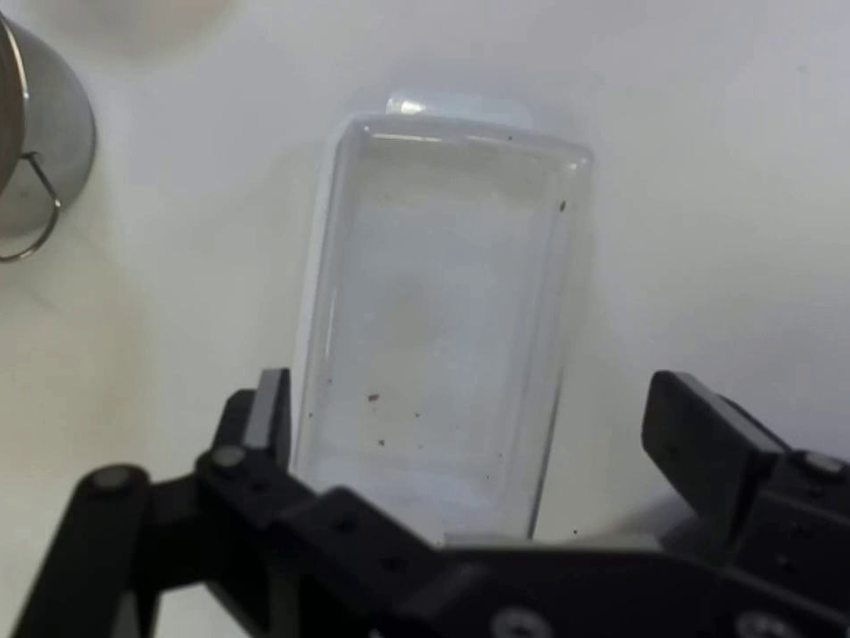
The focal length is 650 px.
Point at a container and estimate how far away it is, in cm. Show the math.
Pixel: (454, 191)
Endpoints: (305, 296), (564, 336)
Size in the image = sqrt((564 - 305)**2 + (336 - 296)**2) = 262 px
True size ~ 10.9 cm
Distance from the camera = focal length * true size / size in the image = 650 * 10.9 / 262 = 27.0 cm
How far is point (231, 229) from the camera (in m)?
0.274
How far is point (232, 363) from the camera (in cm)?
27.9
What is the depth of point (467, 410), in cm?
27.3
